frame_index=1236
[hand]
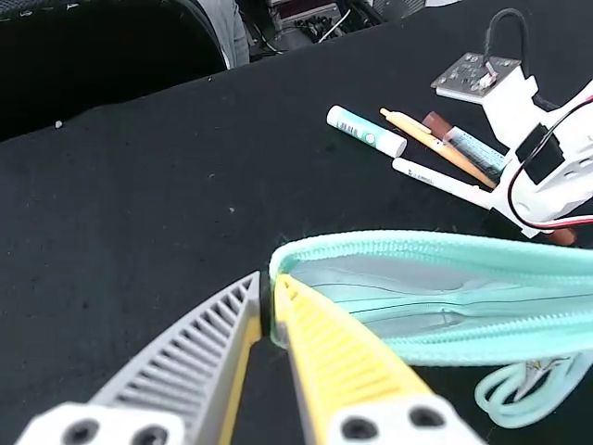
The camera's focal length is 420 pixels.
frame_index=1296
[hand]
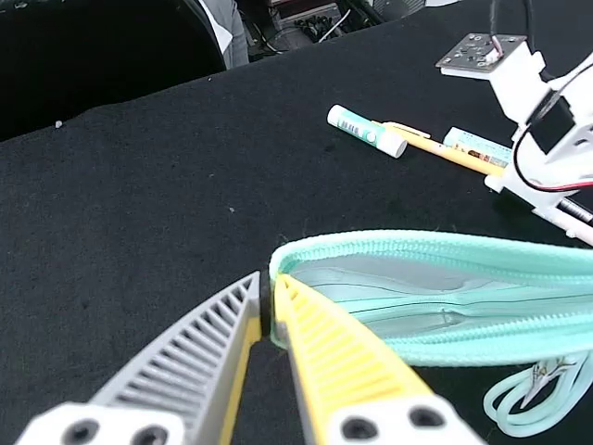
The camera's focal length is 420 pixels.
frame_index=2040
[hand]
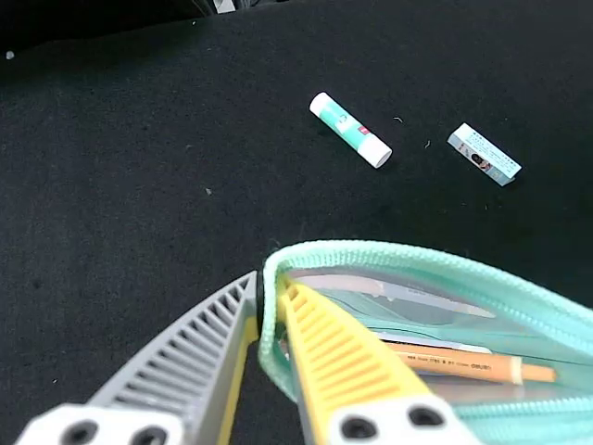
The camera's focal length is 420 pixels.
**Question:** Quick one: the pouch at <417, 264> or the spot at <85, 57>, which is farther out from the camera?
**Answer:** The spot at <85, 57>

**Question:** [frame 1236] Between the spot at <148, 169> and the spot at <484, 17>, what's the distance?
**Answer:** 35.8 centimetres

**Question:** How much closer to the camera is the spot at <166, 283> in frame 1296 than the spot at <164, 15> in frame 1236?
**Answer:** 8.9 centimetres

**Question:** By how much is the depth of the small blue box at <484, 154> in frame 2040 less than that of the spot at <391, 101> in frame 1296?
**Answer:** 9.1 centimetres

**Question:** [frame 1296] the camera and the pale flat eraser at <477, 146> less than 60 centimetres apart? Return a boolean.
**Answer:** True

